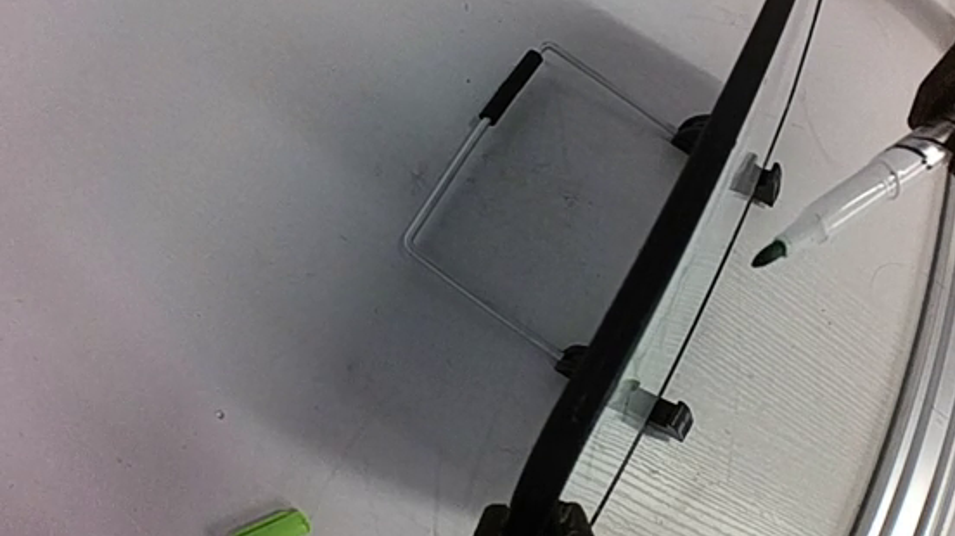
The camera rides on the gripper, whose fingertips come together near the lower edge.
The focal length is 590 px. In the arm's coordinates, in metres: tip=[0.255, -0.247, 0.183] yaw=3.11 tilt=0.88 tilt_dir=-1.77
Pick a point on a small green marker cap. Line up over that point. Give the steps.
Small green marker cap: pixel (282, 528)
Spot straight below the gripper: (463, 488)
Gap right in the picture: about -0.084 m
Gap up in the picture: about -0.026 m
Picture right, in the arm's axes = (cos(yaw), sin(yaw)) = (cos(3.11), sin(3.11)) = (-1.000, 0.032)
Picture up, in the arm's axes = (-sin(yaw), cos(yaw)) = (-0.032, -1.000)
Move = gap right * picture right + gap up * picture up = -0.084 * (-1.000, 0.032) + (-0.026) * (-0.032, -1.000) = (0.085, 0.023) m
Goal = tip + move = (0.255, -0.247) + (0.085, 0.023) = (0.340, -0.224) m
Length of the move = sqrt(0.085^2 + 0.023^2) = 0.088 m
Lined up before moving (within 0.02 m)? 0.088 >= 0.02, so no
